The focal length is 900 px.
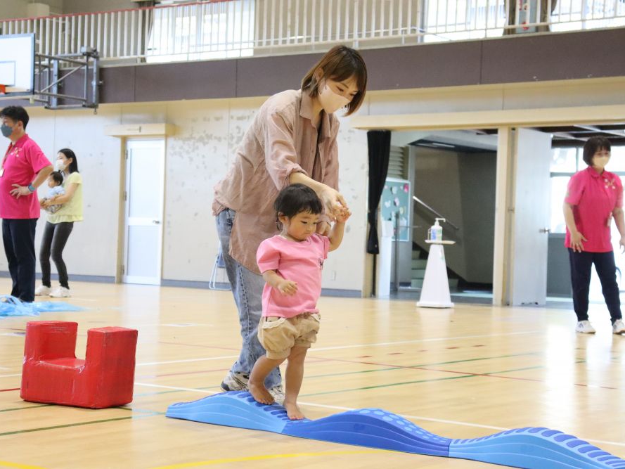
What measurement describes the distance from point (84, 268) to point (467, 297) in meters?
6.07

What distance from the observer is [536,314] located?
9712 mm

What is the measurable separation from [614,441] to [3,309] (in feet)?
17.0

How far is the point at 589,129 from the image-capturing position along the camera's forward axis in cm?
1325

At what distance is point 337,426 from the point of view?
271cm

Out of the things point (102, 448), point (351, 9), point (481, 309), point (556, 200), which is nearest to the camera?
point (102, 448)

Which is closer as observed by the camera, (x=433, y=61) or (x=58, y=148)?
(x=433, y=61)

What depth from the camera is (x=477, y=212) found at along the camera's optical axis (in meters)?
16.8

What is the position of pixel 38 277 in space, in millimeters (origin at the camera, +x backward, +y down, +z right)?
(-14495, 685, -4382)

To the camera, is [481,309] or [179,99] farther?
[179,99]

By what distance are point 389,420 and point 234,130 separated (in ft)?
35.4

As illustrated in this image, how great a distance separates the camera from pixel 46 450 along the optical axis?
2439mm

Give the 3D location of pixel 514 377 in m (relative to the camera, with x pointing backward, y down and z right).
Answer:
(-4.39, 0.70, 0.98)

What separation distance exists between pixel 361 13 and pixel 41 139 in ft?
18.5

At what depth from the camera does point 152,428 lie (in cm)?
282

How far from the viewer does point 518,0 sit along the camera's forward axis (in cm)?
1101

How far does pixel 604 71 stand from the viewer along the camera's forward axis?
10091 mm

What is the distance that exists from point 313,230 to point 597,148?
193 inches

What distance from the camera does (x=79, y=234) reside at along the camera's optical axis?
14549 mm

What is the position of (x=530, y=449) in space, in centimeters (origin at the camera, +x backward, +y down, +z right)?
(-244, 58, 59)

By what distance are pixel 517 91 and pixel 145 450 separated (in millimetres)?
9418

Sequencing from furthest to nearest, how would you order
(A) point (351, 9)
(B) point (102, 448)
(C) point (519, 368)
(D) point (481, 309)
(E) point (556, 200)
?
(E) point (556, 200) → (A) point (351, 9) → (D) point (481, 309) → (C) point (519, 368) → (B) point (102, 448)

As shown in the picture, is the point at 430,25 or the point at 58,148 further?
the point at 58,148
